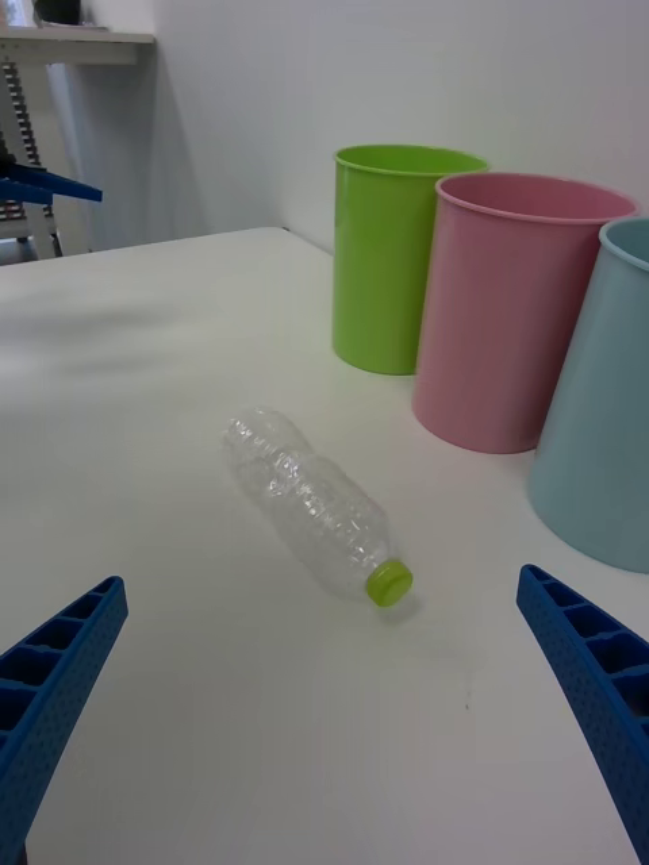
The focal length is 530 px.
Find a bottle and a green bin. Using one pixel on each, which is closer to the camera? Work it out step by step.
Bottle: at (348, 542), depth ≈ 36.9 cm
Green bin: at (384, 208), depth ≈ 51.8 cm
Compare the depths: 36.9 < 51.8
Closer to the camera: bottle
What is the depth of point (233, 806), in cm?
27.6
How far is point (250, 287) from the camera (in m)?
0.832
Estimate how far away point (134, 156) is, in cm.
183.5
